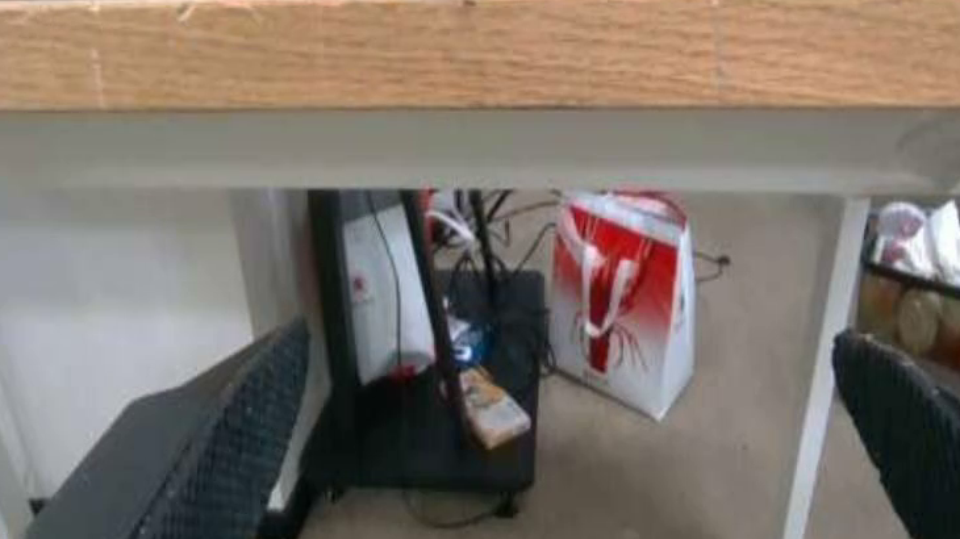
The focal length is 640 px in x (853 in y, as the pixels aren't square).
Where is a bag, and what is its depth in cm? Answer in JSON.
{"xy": [625, 288], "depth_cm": 138.4}
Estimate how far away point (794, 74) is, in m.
0.16
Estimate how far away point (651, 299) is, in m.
1.35
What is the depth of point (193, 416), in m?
0.09
